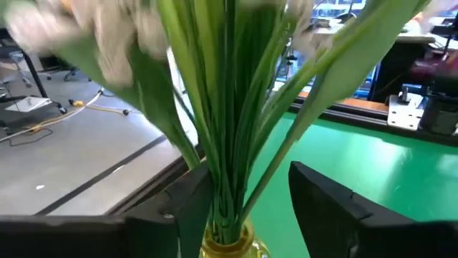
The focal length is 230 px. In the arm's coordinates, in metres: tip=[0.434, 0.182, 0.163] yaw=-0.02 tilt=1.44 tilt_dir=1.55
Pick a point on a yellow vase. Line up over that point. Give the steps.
Yellow vase: pixel (248, 248)
Where the gripper would land: (252, 171)
Offset right in the picture ~ -0.002 m
Offset up in the picture ~ -0.008 m
Picture right, in the arm's axes = (cos(yaw), sin(yaw)) = (cos(-0.02), sin(-0.02)) = (1.000, -0.020)
Picture up, in the arm's axes = (-sin(yaw), cos(yaw)) = (0.020, 1.000)
Move = offset right * picture right + offset up * picture up = -0.002 * (1.000, -0.020) + (-0.008) * (0.020, 1.000) = (-0.002, -0.008) m
Target = tip + move = (0.434, 0.182) + (-0.002, -0.008) = (0.432, 0.174) m
Length of the move = sqrt((-0.002)**2 + (-0.008)**2) = 0.008 m
Lined up to begin with (within 0.02 m)? 0.008 < 0.02, so yes
